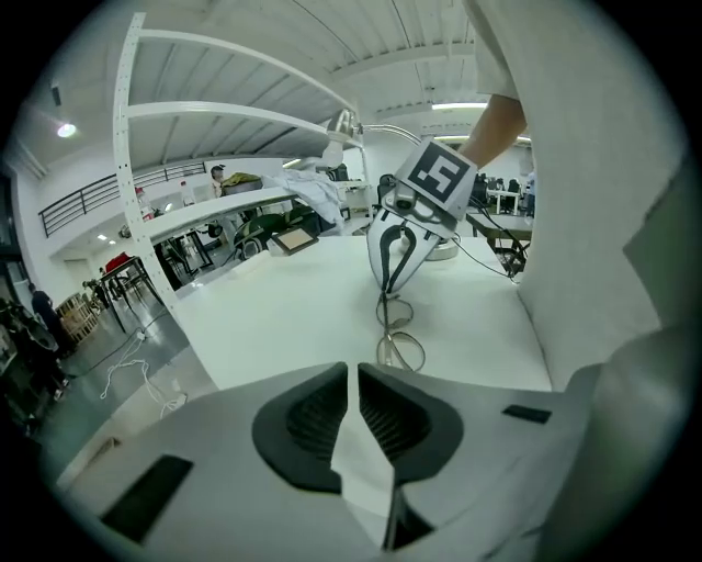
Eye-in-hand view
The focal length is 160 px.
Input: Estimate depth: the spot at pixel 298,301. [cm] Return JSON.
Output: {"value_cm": 30.0}
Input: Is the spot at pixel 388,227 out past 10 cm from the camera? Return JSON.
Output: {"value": true}
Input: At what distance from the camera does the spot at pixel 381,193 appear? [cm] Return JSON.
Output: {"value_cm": 272.0}
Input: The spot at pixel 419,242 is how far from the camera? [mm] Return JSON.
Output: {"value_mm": 203}
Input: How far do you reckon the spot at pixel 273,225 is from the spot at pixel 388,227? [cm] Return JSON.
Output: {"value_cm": 96.9}
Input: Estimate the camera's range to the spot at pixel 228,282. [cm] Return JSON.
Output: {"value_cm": 43.3}
